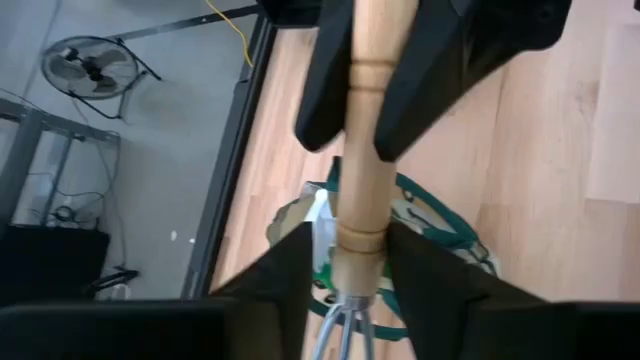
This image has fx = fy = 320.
How do I reposition the tool tip sideways and up or down so it's aimed at the wooden-handled hand rake at x=362, y=150? (Unit: m)
right 0.001; up 0.033
Say the move that gets the fingers lined up with the wooden handle at x=357, y=216. (Unit: m)
right 0.000; up 0.014
